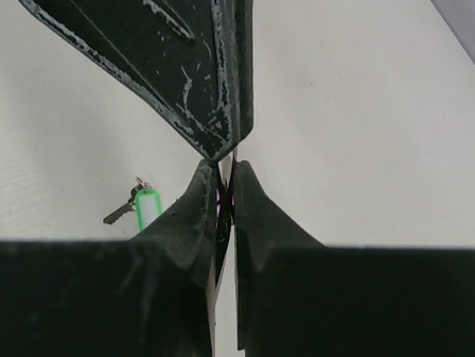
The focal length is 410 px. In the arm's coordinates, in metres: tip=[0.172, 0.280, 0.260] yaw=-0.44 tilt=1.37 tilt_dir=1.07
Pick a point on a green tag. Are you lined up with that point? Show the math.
Green tag: pixel (148, 205)
Going straight down, the gripper lands at: (141, 264)
Error right in the image: about 0.001 m
Error up in the image: about 0.051 m
Image right, in the arm's axes = (cos(yaw), sin(yaw)) = (cos(-0.44), sin(-0.44)) = (0.905, -0.426)
Image up, in the arm's axes = (-sin(yaw), cos(yaw)) = (0.426, 0.905)
Move = error right * image right + error up * image up = 0.001 * (0.905, -0.426) + 0.051 * (0.426, 0.905) = (0.023, 0.046) m
Target = tip + move = (0.172, 0.280) + (0.023, 0.046) = (0.195, 0.326) m
Distance to move = sqrt(0.023^2 + 0.046^2) = 0.051 m
Lined up (within 0.02 m)? 0.051 >= 0.02, so no
